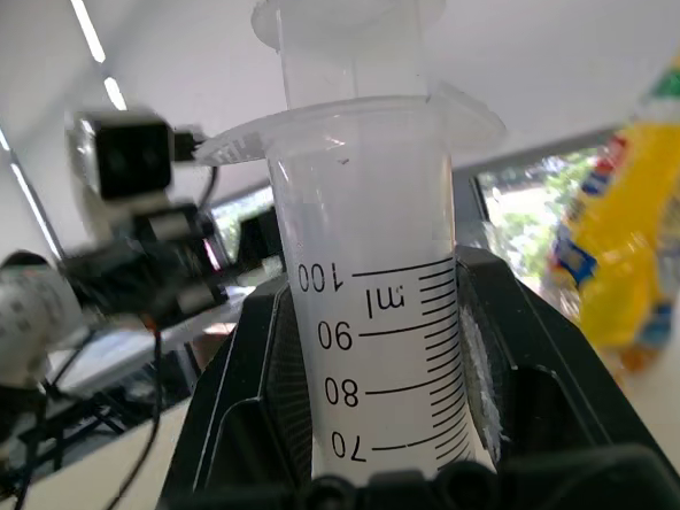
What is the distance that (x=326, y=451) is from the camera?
86mm

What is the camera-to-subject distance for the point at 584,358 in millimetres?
65

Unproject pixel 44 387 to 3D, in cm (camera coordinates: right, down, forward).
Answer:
(-20.4, 9.2, 30.5)

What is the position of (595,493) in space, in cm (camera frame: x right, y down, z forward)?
(3.2, 3.0, 5.7)

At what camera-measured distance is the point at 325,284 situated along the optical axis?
0.080 metres

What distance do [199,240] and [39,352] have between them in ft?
0.471

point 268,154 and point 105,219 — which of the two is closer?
point 268,154

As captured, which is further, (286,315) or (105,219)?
(105,219)

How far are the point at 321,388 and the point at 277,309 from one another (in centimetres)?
1.7

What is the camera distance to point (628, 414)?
6.5 cm

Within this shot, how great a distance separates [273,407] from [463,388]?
4.2 cm

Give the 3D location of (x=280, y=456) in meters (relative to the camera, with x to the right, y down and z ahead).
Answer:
(-0.008, 0.029, 0.064)

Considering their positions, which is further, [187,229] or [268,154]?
[187,229]

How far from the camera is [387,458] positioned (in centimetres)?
8.3

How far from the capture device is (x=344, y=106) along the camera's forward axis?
7.6 cm

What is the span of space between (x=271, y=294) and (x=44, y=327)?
243 millimetres

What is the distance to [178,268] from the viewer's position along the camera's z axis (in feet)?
0.711

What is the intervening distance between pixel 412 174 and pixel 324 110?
0.061 feet

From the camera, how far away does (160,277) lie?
0.697 ft

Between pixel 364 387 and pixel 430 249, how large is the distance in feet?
0.089

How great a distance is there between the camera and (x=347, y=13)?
0.078 m
